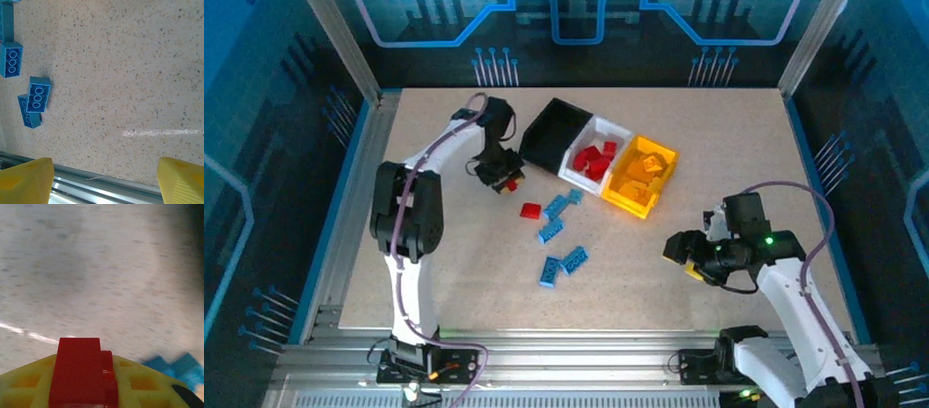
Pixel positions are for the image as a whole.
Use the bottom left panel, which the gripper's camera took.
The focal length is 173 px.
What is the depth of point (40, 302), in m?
0.124
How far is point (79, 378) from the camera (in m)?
0.065
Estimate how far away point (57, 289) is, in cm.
12.2
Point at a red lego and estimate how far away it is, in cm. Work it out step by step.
Pixel: (81, 372)
Opposite edges: (53, 372), (114, 372)
Span in pixels = 114 - 53 = 61 px
True span ≈ 2.5 cm
Depth = focal length * true span / span in pixels = 173 * 2.5 / 61 = 7.1 cm
